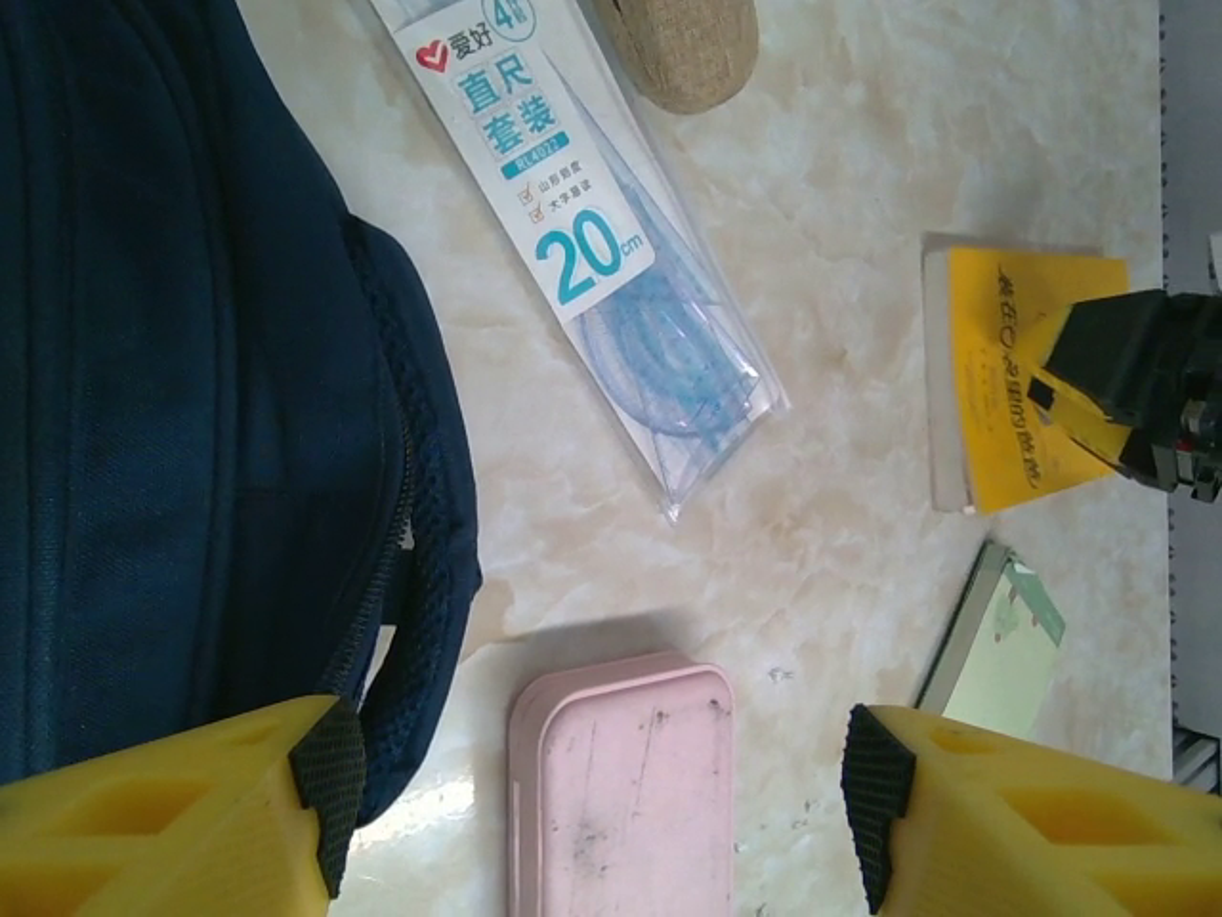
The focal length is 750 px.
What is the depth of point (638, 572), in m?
0.301
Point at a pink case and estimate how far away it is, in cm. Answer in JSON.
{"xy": [621, 746], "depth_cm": 26.4}
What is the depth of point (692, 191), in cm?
31.1
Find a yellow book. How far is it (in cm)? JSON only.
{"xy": [999, 457], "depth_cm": 41.5}
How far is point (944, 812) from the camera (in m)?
0.069
